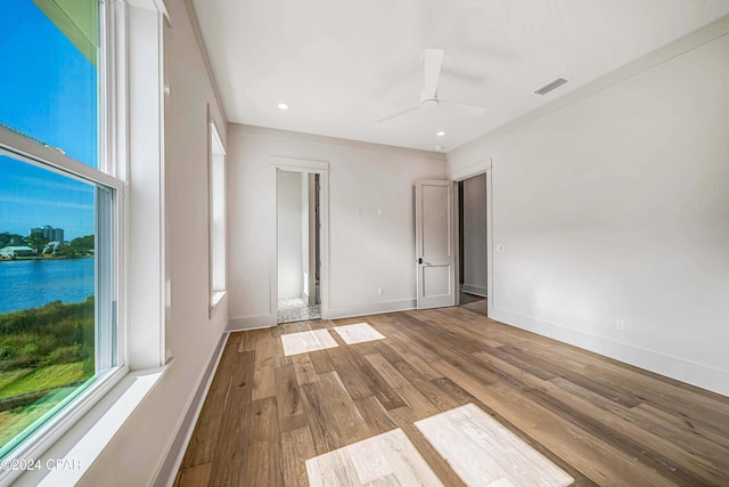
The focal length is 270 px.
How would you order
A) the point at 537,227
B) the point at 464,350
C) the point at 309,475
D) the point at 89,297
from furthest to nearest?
1. the point at 537,227
2. the point at 464,350
3. the point at 309,475
4. the point at 89,297

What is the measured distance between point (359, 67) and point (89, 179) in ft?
7.61

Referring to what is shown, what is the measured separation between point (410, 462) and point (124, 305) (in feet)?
5.41

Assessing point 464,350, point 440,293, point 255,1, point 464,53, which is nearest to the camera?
point 255,1

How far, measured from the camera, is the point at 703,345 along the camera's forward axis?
219 cm

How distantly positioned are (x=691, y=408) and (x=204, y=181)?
4115mm

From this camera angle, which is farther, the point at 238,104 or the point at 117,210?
the point at 238,104

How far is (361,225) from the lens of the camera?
4465 millimetres

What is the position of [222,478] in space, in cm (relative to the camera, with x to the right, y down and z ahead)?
(-73, 120, 138)

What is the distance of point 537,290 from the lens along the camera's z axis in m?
3.53

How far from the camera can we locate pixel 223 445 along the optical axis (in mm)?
1610

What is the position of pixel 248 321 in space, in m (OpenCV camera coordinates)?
(-1.63, 1.09, 3.79)

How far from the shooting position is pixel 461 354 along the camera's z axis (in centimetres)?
290

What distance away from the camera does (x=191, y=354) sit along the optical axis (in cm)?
187

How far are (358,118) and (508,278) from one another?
3.11 metres

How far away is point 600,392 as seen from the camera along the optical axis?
216 cm

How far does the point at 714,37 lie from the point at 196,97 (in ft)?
13.2

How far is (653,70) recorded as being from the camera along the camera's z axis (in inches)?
95.9

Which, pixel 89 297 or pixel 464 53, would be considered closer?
pixel 89 297

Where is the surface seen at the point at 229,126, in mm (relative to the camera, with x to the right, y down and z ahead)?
(-1868, -1624, 3729)

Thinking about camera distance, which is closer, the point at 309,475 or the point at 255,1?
the point at 309,475

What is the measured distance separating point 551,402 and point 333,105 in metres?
3.59

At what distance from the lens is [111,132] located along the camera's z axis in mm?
1193
